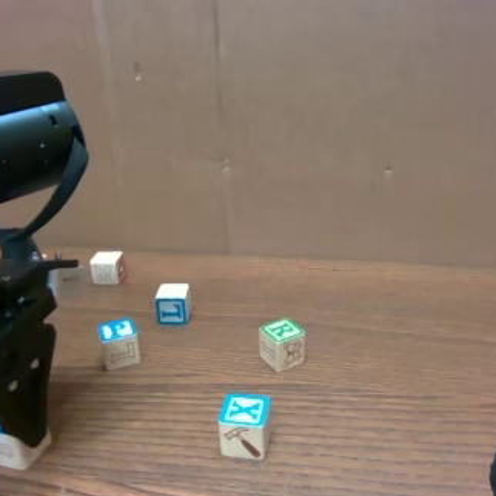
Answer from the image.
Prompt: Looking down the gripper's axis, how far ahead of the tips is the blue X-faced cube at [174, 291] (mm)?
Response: 369 mm.

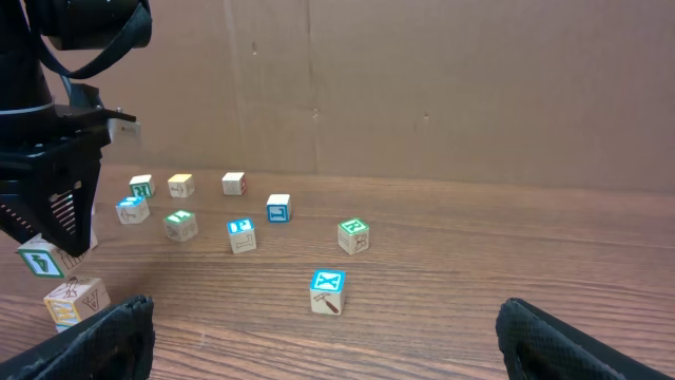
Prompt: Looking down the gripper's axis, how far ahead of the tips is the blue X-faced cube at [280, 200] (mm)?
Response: 369 mm.

